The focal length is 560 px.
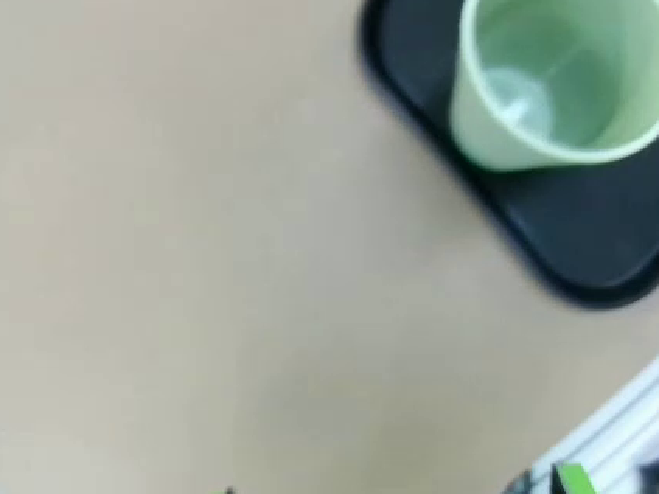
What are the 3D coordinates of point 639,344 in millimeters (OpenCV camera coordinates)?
(206, 63, 336)

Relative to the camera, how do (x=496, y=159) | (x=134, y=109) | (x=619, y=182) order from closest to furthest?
1. (x=496, y=159)
2. (x=619, y=182)
3. (x=134, y=109)

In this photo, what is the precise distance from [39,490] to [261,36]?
1.276 ft

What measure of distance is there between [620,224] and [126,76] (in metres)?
0.34

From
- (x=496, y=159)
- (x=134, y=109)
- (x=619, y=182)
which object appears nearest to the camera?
(x=496, y=159)

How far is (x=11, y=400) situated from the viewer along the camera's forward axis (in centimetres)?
39.3

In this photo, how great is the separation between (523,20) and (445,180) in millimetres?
110

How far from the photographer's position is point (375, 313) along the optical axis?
1.167 feet

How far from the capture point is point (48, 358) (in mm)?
385

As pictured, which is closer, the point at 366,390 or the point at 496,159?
the point at 496,159

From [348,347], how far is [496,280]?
0.337ft

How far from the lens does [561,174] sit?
1.090ft

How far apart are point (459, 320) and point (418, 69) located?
15.9 cm

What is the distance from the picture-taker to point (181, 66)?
359 millimetres

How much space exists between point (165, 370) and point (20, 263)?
0.14m

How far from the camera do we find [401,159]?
0.35 meters

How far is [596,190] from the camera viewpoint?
1.085 feet

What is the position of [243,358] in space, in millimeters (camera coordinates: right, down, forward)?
(-57, 73, 368)

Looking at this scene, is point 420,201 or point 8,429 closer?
point 420,201

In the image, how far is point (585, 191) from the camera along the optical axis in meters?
0.33

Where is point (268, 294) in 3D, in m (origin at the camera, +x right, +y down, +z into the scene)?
(-0.039, 0.030, 0.363)

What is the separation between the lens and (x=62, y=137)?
37.2cm
